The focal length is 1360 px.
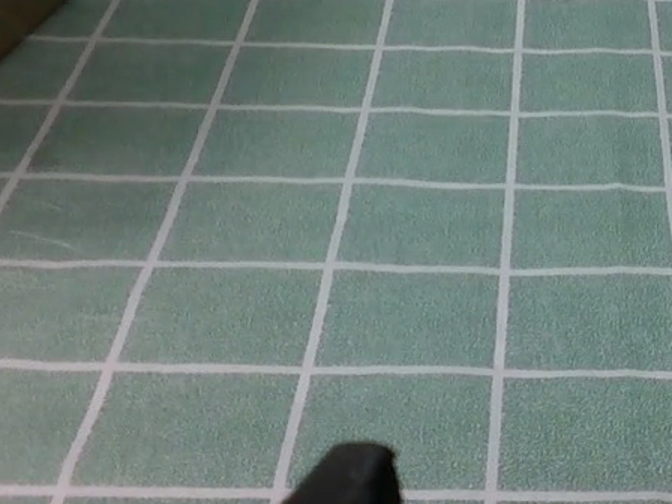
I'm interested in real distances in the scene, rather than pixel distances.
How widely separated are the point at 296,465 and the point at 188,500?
2.5 cm

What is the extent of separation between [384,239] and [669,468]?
0.386 ft

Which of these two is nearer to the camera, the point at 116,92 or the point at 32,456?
the point at 32,456

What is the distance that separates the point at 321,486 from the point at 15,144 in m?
0.361

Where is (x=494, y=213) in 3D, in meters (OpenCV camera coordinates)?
(0.047, -0.011, 0.405)

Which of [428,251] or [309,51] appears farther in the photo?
[309,51]

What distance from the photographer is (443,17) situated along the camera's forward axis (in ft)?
1.651

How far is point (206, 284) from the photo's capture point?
1.278 ft

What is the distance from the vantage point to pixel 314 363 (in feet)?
1.179

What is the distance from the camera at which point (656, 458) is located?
322 mm

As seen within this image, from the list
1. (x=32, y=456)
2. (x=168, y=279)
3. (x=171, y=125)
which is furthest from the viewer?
(x=171, y=125)

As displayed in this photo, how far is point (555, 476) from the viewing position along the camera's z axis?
0.321m

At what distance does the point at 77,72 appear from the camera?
1.593 feet

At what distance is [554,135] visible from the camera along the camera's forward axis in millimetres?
436

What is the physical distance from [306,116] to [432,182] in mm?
57

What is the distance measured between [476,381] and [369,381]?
2.7 centimetres

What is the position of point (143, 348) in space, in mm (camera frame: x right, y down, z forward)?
(-49, 25, 371)

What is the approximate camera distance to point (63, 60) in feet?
1.614

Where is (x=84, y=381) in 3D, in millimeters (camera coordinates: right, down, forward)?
(-62, 32, 362)

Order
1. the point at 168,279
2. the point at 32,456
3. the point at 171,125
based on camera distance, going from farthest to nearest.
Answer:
1. the point at 171,125
2. the point at 168,279
3. the point at 32,456

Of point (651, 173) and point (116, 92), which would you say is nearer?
point (651, 173)

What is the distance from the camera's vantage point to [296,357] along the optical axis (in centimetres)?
36.2

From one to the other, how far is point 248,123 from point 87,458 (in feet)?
0.479
